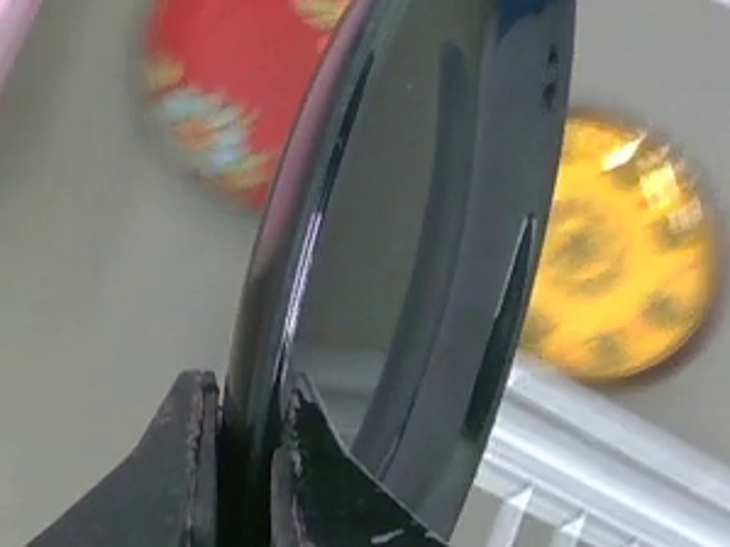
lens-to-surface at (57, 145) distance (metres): 0.447
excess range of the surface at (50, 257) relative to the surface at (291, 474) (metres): 0.334
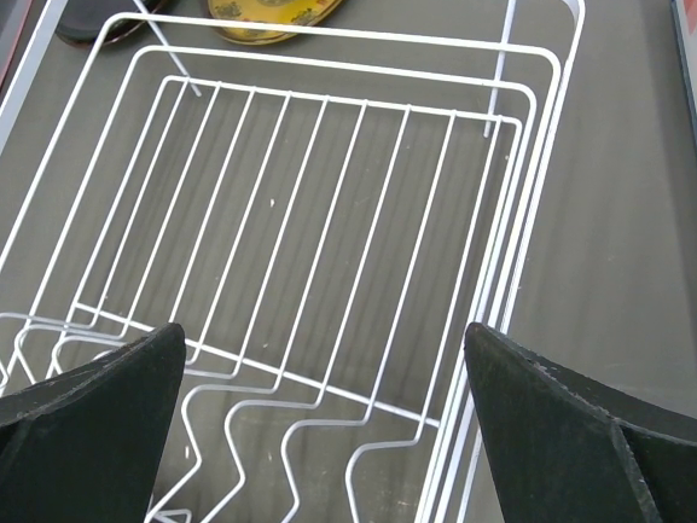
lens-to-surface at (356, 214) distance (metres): 0.336
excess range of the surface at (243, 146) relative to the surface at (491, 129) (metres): 0.053
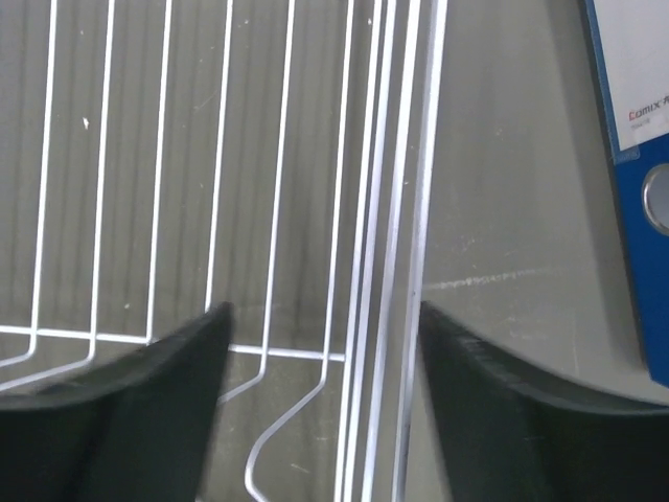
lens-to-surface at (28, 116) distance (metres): 0.235
